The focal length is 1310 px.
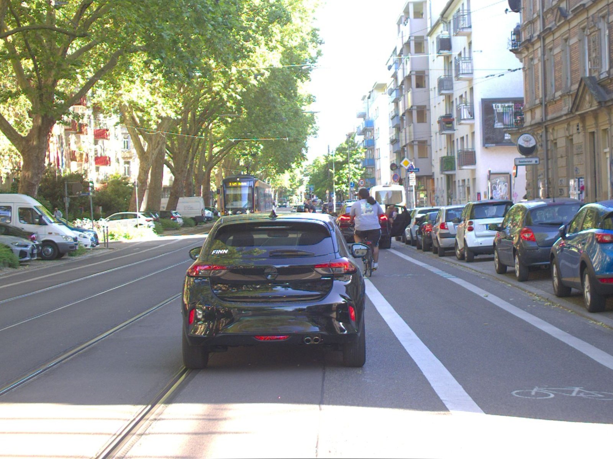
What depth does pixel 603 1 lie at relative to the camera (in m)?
44.9

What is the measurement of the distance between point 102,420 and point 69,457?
4.25ft

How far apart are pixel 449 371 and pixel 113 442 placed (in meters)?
4.48

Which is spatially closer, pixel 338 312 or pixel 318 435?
pixel 318 435

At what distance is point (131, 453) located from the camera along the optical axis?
8244 millimetres

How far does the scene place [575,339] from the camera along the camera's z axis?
51.2ft

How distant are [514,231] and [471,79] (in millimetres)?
53793

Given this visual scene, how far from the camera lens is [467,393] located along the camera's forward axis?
10779 mm

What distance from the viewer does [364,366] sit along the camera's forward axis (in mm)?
11766

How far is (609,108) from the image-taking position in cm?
4392

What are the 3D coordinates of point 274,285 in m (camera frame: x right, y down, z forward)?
(-0.27, 0.49, 11.38)

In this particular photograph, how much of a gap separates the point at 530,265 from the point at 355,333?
13634mm

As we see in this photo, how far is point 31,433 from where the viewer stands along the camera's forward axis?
9.09m

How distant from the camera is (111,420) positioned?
31.1ft

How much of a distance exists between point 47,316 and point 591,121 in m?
31.6

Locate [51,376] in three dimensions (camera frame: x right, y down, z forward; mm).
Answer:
(-2376, 1368, 12246)

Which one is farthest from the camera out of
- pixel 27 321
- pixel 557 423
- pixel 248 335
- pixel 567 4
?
pixel 567 4

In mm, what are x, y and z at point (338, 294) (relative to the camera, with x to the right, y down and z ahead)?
(280, 566, 11499)

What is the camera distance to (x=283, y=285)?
452 inches

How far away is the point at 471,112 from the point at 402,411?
69160 millimetres

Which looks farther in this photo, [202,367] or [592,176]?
[592,176]

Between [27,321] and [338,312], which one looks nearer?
[338,312]

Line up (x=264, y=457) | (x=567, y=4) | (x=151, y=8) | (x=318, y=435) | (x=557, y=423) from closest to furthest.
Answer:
(x=264, y=457) < (x=318, y=435) < (x=557, y=423) < (x=151, y=8) < (x=567, y=4)
